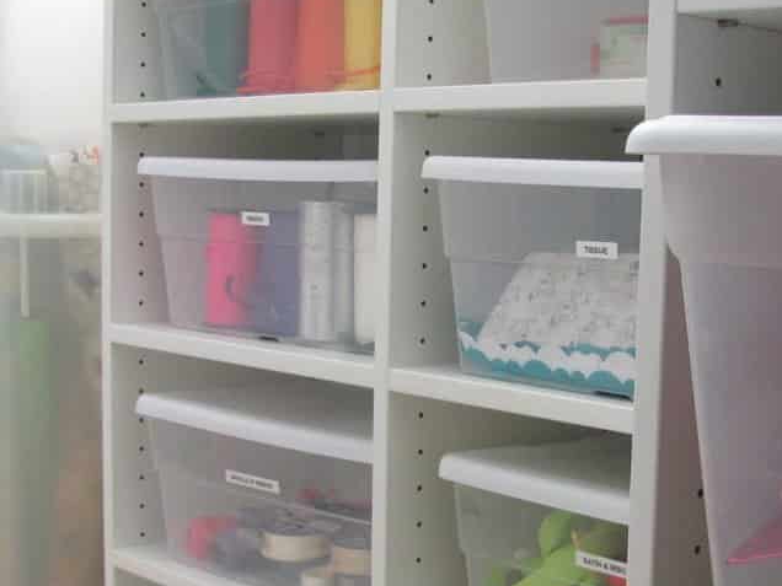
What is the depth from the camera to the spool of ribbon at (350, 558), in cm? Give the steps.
Edges: (329, 558), (370, 558)
Actual span parallel to the image plane ≈ 4.6 cm
Apparent span = 370 - 329 = 41 px
Focal length ≈ 1380 px
Distance = focal length · actual span / apparent span = 1380 · 4.6 / 41 = 154.8 cm
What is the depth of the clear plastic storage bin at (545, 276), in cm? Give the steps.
Edges: (531, 158), (533, 384)
Actual span parallel to the image plane ≈ 21.0 cm
Apparent span = √((533 - 531)² + (384 - 158)²) = 226 px
Distance = focal length · actual span / apparent span = 1380 · 21.0 / 226 = 128.2 cm
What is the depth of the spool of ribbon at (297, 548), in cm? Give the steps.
Edges: (259, 545), (327, 545)
Actual span parallel to the image plane ≈ 7.9 cm
Apparent span = 327 - 259 = 68 px
Distance = focal length · actual span / apparent span = 1380 · 7.9 / 68 = 160.3 cm
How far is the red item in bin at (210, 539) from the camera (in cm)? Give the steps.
Edges: (186, 532), (233, 531)
Actual span parallel to the image plane ≈ 5.7 cm
Apparent span = √((233 - 186)² + (532 - 531)²) = 47 px
Distance = focal length · actual span / apparent span = 1380 · 5.7 / 47 = 167.4 cm
